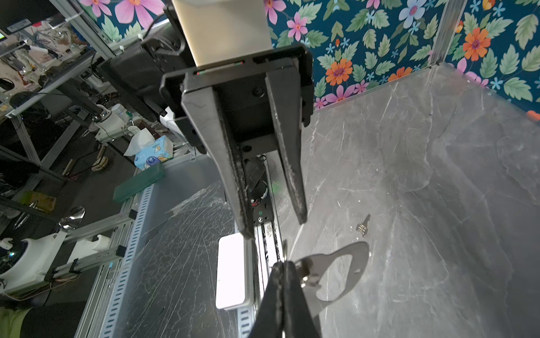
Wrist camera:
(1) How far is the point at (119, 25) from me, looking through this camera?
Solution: 497 mm.
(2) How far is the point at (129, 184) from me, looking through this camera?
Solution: 755 mm.
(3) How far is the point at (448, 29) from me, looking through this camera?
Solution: 653 mm.
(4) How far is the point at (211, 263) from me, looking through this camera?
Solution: 505 mm.
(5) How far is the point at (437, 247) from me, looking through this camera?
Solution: 398 mm.
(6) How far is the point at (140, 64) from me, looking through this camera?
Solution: 225 mm.
